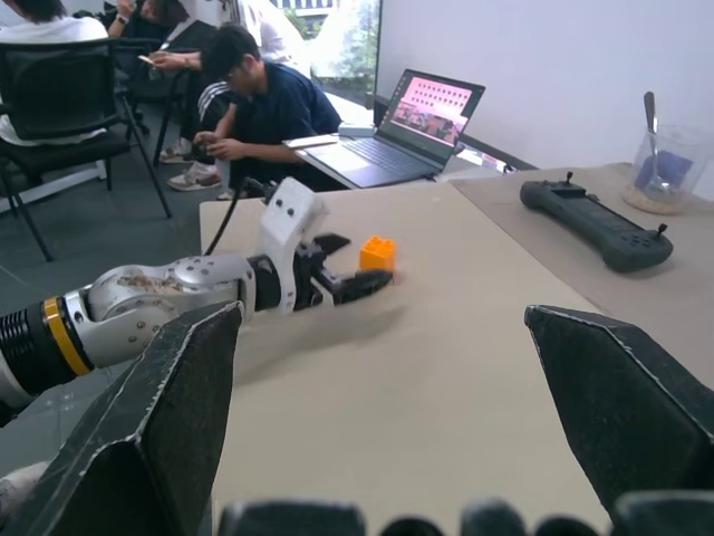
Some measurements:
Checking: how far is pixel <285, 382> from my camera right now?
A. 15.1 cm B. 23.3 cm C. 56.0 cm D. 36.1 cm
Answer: D. 36.1 cm
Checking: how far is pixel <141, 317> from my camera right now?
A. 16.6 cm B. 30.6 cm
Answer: B. 30.6 cm
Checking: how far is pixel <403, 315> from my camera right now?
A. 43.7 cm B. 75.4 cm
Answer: A. 43.7 cm
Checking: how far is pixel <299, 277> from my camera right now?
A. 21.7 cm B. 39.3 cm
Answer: B. 39.3 cm
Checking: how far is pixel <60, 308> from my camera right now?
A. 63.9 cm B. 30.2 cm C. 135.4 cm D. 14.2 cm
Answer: B. 30.2 cm
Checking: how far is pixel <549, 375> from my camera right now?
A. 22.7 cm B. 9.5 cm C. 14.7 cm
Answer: B. 9.5 cm
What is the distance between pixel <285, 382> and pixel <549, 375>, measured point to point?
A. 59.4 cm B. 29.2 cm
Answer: B. 29.2 cm
